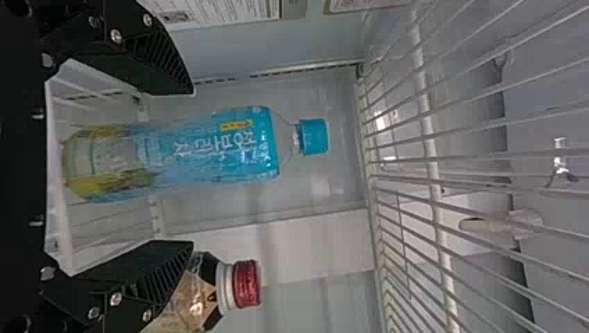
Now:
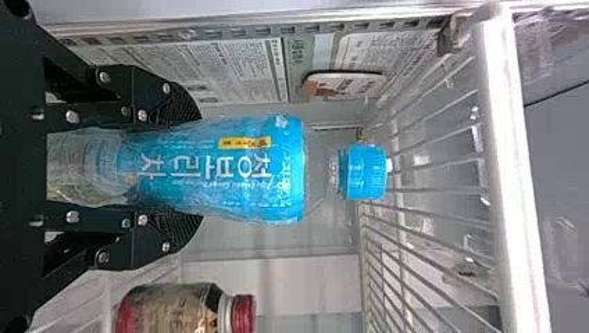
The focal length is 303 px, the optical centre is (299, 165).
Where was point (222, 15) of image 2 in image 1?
out of view
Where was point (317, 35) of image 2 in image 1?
out of view
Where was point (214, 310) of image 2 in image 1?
[211, 282]
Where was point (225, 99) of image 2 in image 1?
[200, 14]
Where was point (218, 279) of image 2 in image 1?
[213, 249]
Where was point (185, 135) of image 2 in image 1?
moved
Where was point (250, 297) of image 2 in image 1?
[253, 263]
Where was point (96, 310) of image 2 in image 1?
hidden
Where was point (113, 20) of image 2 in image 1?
out of view
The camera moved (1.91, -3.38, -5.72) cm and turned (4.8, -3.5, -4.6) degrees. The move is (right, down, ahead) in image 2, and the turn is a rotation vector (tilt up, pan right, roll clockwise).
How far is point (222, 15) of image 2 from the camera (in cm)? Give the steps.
Same point in image 1: out of view, so can't triangulate
Estimated depth ≈ 16.0 cm
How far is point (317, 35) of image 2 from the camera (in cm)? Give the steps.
Same point in image 1: out of view, so can't triangulate
Estimated depth ≈ 18.3 cm
